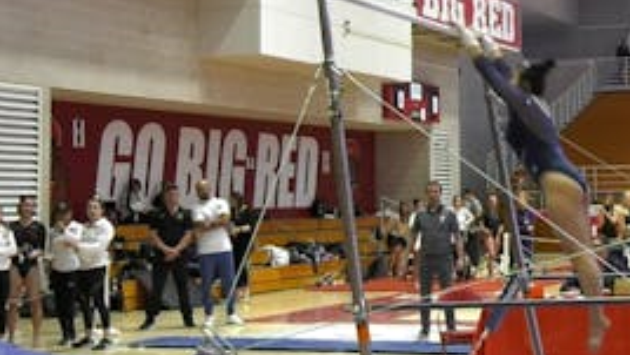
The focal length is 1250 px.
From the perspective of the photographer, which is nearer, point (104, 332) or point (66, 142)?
point (104, 332)

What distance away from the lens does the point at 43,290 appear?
14547mm

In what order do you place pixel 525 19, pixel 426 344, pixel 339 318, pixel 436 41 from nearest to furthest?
pixel 426 344
pixel 339 318
pixel 436 41
pixel 525 19

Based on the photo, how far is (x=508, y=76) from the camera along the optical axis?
19.9ft

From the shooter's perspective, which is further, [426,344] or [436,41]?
[436,41]

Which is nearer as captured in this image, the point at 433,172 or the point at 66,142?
the point at 66,142

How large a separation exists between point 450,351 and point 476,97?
20.6 meters

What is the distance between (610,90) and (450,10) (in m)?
13.7

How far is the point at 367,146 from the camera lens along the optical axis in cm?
2410

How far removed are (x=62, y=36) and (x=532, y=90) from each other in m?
9.40

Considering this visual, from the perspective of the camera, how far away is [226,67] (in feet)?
57.1

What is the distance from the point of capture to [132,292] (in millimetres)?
16920

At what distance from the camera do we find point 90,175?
17112 mm

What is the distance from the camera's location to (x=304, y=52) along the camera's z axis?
17347 mm

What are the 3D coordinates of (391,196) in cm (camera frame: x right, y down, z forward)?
(146, 36, 2407)

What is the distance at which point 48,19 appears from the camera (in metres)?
14.4

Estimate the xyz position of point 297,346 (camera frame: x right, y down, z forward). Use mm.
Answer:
(-159, 1659, 12568)

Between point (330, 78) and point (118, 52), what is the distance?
9668 millimetres

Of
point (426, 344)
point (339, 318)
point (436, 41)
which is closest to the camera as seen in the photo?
point (426, 344)

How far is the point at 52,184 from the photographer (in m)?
16.4

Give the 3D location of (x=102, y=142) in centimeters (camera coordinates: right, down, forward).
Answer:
(-280, -48, 1726)

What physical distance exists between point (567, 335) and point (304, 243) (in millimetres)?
11297

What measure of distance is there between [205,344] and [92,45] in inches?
394
